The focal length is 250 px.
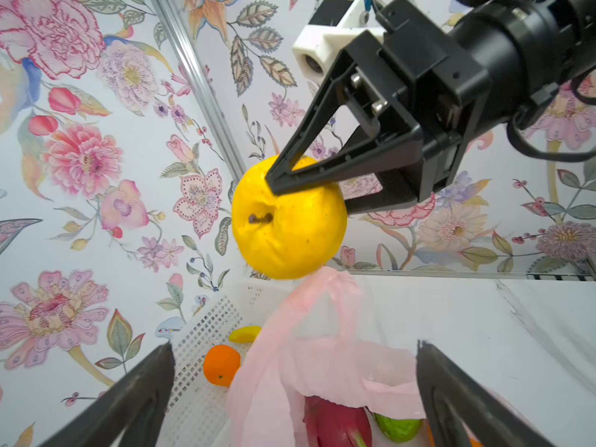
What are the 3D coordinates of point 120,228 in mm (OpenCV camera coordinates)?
(-360, 9, 504)

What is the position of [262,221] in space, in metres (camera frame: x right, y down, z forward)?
(-0.021, -0.001, 0.150)

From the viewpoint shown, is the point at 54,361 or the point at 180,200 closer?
the point at 54,361

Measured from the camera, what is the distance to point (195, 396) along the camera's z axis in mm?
518

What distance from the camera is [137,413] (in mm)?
77

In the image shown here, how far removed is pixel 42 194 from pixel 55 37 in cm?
26.5

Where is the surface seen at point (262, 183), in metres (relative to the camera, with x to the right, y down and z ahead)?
(-0.021, -0.022, 0.144)

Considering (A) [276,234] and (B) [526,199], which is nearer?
(A) [276,234]

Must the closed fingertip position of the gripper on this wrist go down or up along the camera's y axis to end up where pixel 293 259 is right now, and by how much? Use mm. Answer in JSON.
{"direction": "up", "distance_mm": 29}

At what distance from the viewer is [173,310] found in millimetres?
586

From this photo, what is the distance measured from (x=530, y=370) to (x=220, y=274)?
647 mm

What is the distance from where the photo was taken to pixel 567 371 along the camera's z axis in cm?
34.8

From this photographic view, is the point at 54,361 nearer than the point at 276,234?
No

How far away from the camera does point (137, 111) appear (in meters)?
0.542

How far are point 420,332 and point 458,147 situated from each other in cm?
43.1

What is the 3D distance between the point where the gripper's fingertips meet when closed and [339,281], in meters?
0.108

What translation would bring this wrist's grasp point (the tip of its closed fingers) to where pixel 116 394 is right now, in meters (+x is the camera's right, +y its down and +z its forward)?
(-0.049, -0.004, -0.027)

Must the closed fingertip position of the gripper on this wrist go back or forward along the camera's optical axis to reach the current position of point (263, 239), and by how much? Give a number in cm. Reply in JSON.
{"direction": "forward", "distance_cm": 5.2}

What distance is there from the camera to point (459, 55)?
3.92 inches

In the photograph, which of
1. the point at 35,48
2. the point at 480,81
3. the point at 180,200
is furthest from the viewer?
the point at 180,200

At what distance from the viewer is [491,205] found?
20.05 inches

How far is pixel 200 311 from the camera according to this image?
0.587 metres

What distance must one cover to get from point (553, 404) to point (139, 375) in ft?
1.579

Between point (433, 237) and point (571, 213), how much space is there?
231 mm

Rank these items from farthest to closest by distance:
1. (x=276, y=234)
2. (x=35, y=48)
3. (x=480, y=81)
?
(x=35, y=48) > (x=276, y=234) > (x=480, y=81)

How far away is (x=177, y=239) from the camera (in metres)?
0.602

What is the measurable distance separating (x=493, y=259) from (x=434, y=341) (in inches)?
10.05
